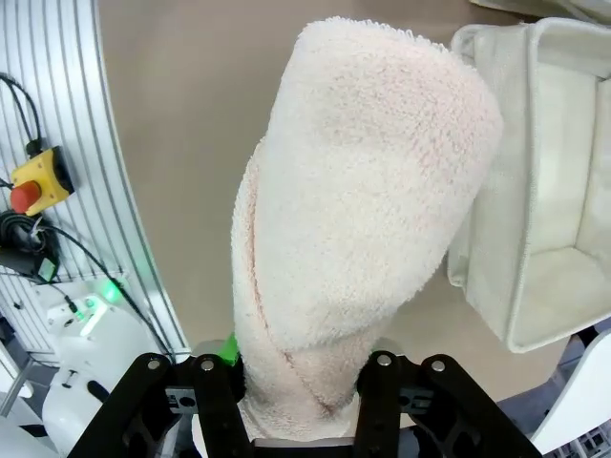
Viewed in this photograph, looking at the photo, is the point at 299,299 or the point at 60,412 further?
the point at 60,412

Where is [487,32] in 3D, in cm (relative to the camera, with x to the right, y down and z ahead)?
(14.6, -16.4, 21.9)

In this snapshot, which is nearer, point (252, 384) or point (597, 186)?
point (252, 384)

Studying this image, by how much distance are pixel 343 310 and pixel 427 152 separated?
0.045 metres

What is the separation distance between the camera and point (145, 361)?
10.1cm

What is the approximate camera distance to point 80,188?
1.460ft

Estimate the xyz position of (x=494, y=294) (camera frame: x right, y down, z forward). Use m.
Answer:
(0.167, 0.052, 0.276)

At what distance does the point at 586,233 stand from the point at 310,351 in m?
0.436

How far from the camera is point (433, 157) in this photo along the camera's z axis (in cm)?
7.6

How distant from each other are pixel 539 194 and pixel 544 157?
0.043 metres

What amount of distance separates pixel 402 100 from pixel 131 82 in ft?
0.940

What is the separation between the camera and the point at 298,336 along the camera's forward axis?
92mm

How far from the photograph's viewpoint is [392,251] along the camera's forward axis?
0.082 metres

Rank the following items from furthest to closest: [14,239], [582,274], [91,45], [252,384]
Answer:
[14,239] > [91,45] > [582,274] > [252,384]

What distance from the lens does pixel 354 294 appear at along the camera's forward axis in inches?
3.39

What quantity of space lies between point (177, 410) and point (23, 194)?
43.1 cm

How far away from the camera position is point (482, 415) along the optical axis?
7.9 cm

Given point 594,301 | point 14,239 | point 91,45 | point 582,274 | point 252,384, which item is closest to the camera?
point 252,384

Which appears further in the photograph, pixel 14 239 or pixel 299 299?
pixel 14 239

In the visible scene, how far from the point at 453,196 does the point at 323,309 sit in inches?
1.74

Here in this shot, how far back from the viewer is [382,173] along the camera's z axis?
0.256 feet

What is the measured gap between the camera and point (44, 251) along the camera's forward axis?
454mm

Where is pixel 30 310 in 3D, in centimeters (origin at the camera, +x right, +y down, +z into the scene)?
(-55.2, 14.9, 52.4)
